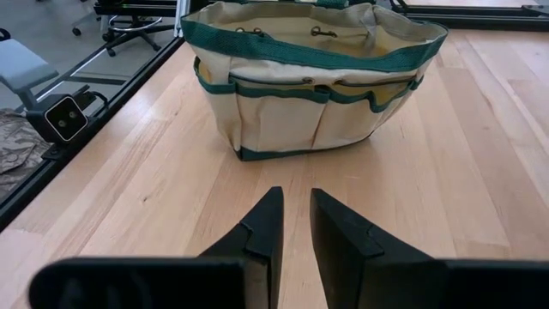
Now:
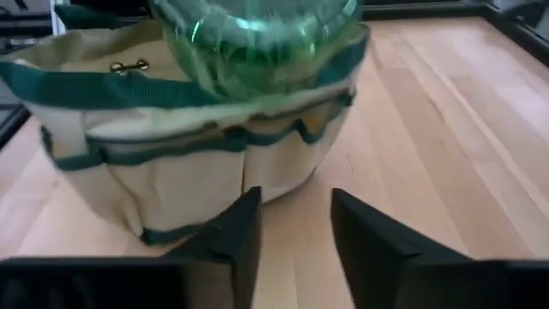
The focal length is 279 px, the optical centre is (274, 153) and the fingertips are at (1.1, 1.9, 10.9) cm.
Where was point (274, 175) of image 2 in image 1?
[341, 128]
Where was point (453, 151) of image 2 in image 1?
[496, 135]
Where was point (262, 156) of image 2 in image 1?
[336, 112]
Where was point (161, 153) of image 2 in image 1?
[271, 93]
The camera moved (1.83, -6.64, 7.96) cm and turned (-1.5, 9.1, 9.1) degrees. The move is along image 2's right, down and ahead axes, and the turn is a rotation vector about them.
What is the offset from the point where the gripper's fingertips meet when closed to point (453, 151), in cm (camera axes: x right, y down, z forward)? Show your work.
In image 1: (496, 135)
Lens distortion: small
With the camera's turn undone = (496, 135) rotated by (1.5, -9.1, -9.1) degrees = (427, 102)
Disparity in y = 102 - 151 = -49 px
Pixels from centre = 102 - 153 = -51 px
Depth = (focal length × move down - pixels from centre × move ahead) / disparity = (279 × (-6.64) - (-51) × 7.96) / (-49) = (-1852.56 - (-405.96)) / (-49) = -1446.6 / (-49) = 29.5 cm
Right of the camera ≈ 19.2 cm
Down from the camera ≈ -0.2 cm
From the fingertips = (right, down, depth) - fingertips = (19.2, -0.2, 29.5) - (1.1, 1.9, 10.9) = (18.1, -2.1, 18.6) cm
Between the fingers? no
